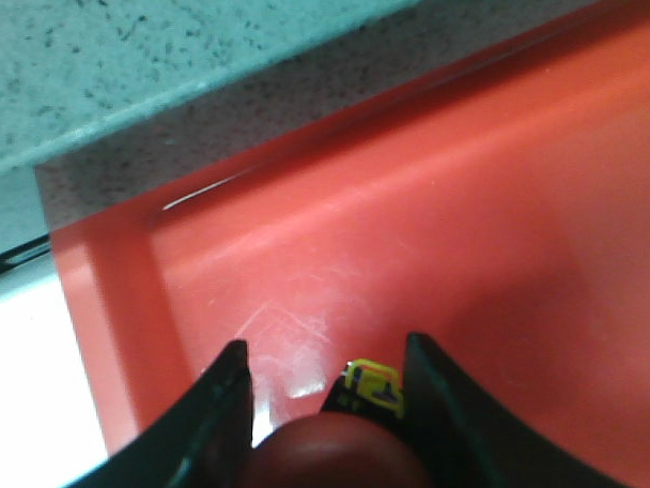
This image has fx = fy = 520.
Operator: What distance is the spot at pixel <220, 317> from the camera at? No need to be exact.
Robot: Maybe 0.19 m.
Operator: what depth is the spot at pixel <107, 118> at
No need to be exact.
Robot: 0.12 m or so.
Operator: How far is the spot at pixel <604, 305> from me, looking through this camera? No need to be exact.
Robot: It's 0.18 m away.
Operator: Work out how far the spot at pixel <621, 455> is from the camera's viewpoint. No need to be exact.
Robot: About 0.17 m from the camera.
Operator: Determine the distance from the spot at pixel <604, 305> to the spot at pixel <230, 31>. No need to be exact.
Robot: Best guess: 0.15 m.
